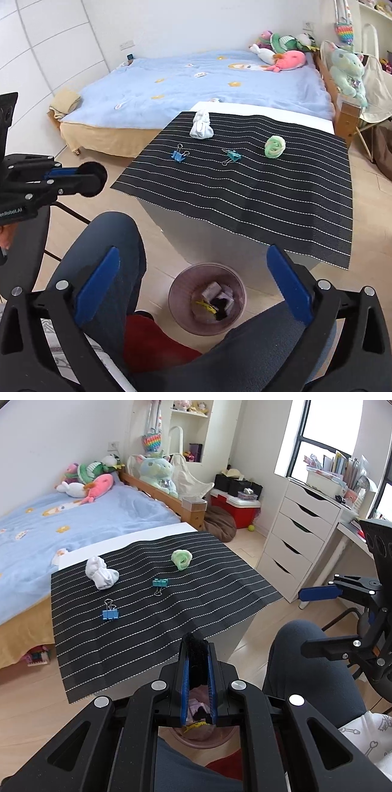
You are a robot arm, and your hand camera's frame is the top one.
How much distance separates the camera from the spot at pixel <219, 219>?
=> 25.5cm
Identify whichever of the spot at pixel <315, 232> and the pink wastebasket at <179, 289> lies farther from the camera.
=> The pink wastebasket at <179, 289>
Say the depth of the spot at pixel <36, 237>.
=> 35.3cm
Which is nearer to us in this shot, the spot at pixel <170, 200> or the spot at pixel <63, 135>?
=> The spot at pixel <170, 200>
What depth would a depth sensor at the camera report for the spot at pixel <246, 210>?
=> 25.6cm
what is distance of the spot at pixel <117, 187> to the camera
=> 34.7cm
What's the spatial distance between the pink wastebasket at <179, 289> and the spot at pixel <36, 237>?
=> 44.7cm
Between the spot at pixel <63, 135> and the spot at pixel <117, 187>, how far is it?
=> 145.4cm
